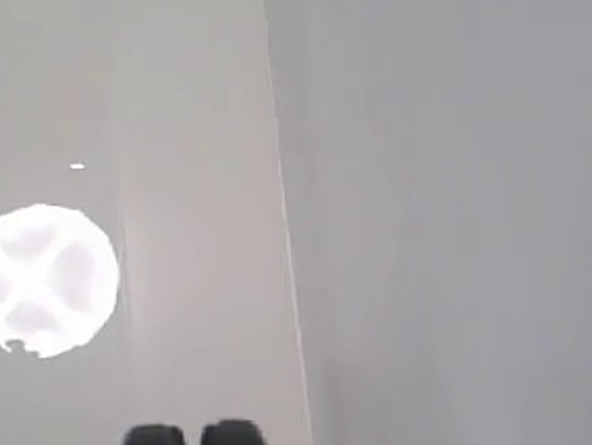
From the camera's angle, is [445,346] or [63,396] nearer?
[445,346]

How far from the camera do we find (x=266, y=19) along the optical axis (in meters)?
2.131

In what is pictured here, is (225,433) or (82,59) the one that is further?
(82,59)

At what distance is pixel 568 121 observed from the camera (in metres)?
1.119

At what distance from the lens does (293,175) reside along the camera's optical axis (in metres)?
2.054

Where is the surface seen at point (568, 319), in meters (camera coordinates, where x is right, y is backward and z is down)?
(0.291, -1.158, 0.104)

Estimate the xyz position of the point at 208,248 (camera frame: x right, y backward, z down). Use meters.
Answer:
(-0.179, -2.106, 0.054)

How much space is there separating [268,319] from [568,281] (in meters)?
1.043

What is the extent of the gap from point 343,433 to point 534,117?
912mm

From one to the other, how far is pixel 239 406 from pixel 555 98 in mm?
1163

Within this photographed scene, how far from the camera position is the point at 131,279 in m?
2.071

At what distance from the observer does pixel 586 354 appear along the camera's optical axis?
44.48 inches

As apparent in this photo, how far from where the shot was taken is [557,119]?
1136 mm

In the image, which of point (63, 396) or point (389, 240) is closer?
point (389, 240)

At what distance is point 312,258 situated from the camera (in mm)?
1992

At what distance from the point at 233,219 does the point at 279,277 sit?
0.503ft

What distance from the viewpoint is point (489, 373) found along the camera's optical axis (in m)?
1.348

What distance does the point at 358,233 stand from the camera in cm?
174.4

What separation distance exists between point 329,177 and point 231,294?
0.396 m

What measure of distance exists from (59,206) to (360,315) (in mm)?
676

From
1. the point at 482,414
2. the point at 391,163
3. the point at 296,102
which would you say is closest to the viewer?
the point at 482,414

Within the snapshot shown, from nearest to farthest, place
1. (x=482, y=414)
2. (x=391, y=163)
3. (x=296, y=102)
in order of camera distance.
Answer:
(x=482, y=414) < (x=391, y=163) < (x=296, y=102)

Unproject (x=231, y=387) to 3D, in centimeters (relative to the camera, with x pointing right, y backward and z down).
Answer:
(-13.2, -210.5, 33.9)
